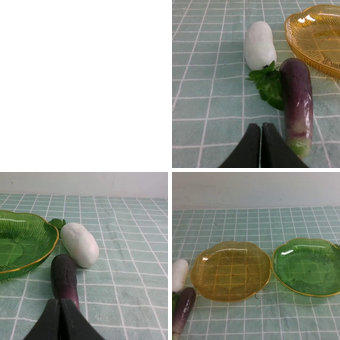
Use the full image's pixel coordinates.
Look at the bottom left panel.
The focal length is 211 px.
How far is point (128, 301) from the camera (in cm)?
32.1
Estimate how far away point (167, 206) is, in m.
0.67
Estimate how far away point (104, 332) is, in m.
0.28
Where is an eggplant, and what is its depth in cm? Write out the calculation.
Position in the image: (64, 276)
Edges: (51, 283), (76, 282)
Size in the image = √((76 − 51)² + (283 − 282)²) = 25 px
Real size ≈ 3.8 cm
Depth = focal length × real size / size in the image = 211 × 3.8 / 25 = 32.1 cm
